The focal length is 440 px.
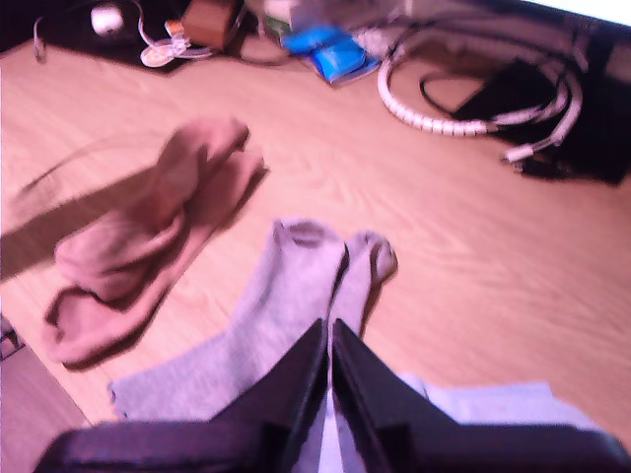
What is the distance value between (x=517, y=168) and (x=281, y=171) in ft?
0.775

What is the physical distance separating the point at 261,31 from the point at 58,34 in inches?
12.55

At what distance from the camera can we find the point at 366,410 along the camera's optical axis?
0.268 feet

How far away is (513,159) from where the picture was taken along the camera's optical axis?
17.53 inches

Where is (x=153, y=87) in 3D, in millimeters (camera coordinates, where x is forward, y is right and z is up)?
(591, -223, 200)

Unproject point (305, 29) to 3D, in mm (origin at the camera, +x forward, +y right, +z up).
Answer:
(614, -23, 288)

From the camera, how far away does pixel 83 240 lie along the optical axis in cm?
35.5

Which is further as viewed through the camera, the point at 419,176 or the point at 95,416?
the point at 419,176

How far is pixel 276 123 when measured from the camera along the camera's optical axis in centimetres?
52.2

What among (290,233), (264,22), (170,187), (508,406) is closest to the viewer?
(508,406)

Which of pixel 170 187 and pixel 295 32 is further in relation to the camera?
pixel 295 32

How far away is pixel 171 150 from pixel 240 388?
0.801 feet

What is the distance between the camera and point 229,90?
1.889 ft

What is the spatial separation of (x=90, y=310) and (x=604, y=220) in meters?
0.437

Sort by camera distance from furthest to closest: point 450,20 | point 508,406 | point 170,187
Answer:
point 450,20 → point 170,187 → point 508,406

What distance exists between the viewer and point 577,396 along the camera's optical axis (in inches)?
11.59

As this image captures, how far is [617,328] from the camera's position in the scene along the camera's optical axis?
0.324 meters

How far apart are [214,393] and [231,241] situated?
143 millimetres

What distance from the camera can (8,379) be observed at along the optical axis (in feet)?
3.854

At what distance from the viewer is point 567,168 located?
0.431 metres

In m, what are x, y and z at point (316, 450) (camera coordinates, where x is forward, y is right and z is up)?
(0.106, -0.001, -0.050)

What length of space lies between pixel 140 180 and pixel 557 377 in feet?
1.365

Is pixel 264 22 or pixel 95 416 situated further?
pixel 264 22
